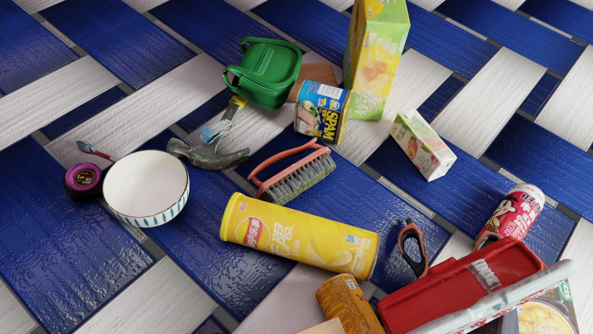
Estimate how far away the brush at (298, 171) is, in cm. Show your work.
Opposite edges: (255, 197), (329, 148)
True size across the line of sight ≈ 14.0 cm
Size in the image = sqrt((329 - 255)^2 + (197 - 148)^2) = 89 px
Focal length ≈ 430 px
Depth = focal length * true size / size in the image = 430 * 14.0 / 89 = 67.6 cm
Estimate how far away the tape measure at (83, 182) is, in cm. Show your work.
Opposite edges: (63, 182), (102, 182)
True size across the line of sight ≈ 5.9 cm
Size in the image = 102 - 63 = 39 px
Depth = focal length * true size / size in the image = 430 * 5.9 / 39 = 65.1 cm
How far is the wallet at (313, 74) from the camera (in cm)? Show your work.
Opposite edges: (285, 101), (337, 82)
True size across the line of sight ≈ 10.4 cm
Size in the image = sqrt((337 - 285)^2 + (101 - 82)^2) = 55 px
Depth = focal length * true size / size in the image = 430 * 10.4 / 55 = 81.3 cm
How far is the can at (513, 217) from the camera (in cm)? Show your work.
Opposite edges: (524, 183), (475, 250)
True size across the line of sight ≈ 12.9 cm
Size in the image = sqrt((524 - 475)^2 + (250 - 183)^2) = 83 px
Depth = focal length * true size / size in the image = 430 * 12.9 / 83 = 66.8 cm
